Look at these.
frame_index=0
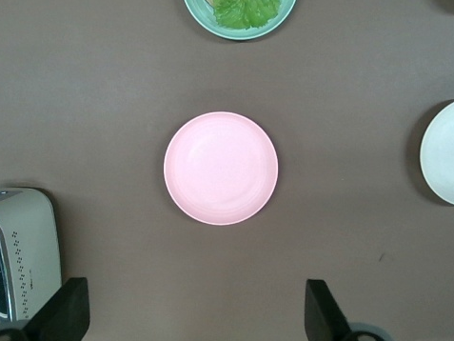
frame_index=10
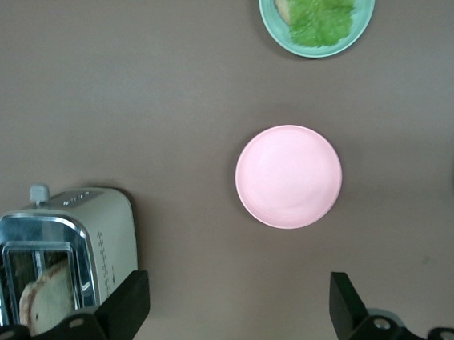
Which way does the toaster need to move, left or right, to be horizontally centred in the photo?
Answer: right
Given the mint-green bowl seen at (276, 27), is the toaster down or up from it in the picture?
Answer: down
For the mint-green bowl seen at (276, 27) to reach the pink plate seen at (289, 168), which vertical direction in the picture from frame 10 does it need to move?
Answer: down
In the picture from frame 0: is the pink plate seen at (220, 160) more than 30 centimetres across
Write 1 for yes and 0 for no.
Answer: 0
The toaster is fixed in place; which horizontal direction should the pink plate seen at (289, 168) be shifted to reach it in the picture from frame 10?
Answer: left
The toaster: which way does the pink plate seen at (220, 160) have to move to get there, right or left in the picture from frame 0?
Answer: left
